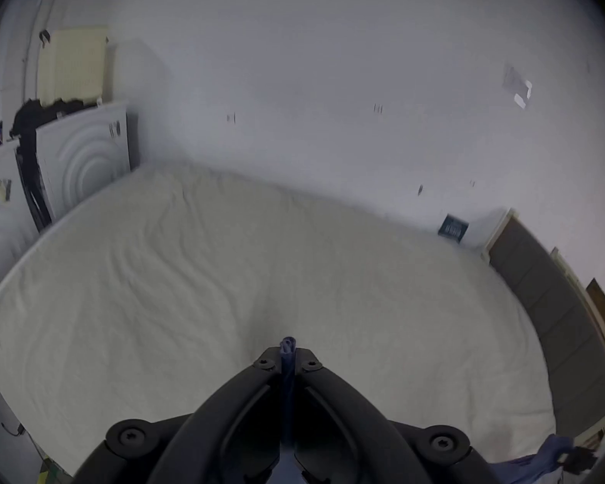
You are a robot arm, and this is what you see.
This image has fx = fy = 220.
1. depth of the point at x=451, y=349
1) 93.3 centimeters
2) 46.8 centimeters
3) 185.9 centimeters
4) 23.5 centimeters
2)
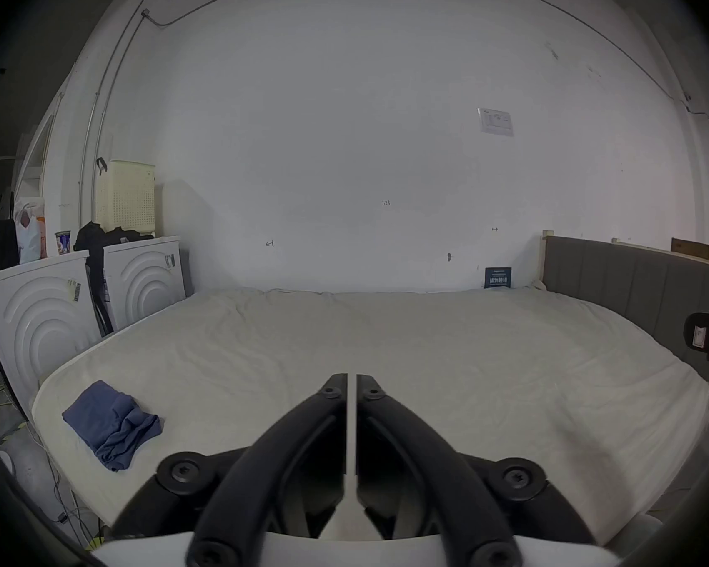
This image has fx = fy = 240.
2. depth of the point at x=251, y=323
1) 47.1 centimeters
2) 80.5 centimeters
2)
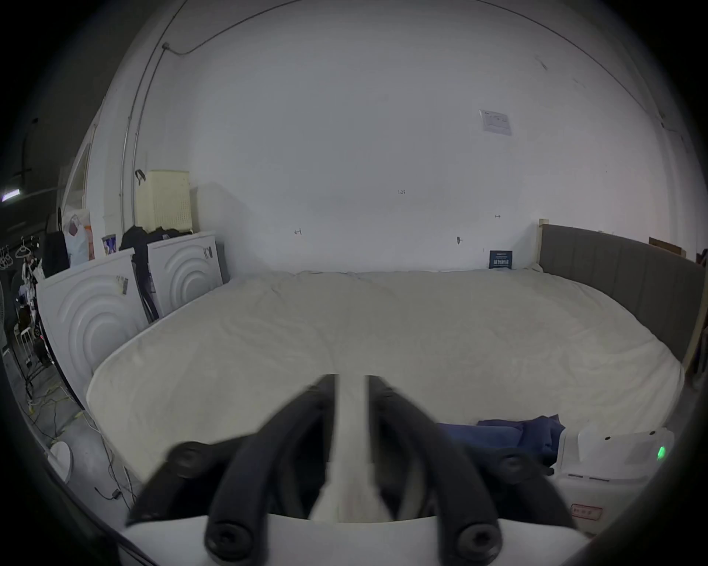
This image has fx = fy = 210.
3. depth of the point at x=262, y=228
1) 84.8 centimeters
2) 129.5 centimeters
2)
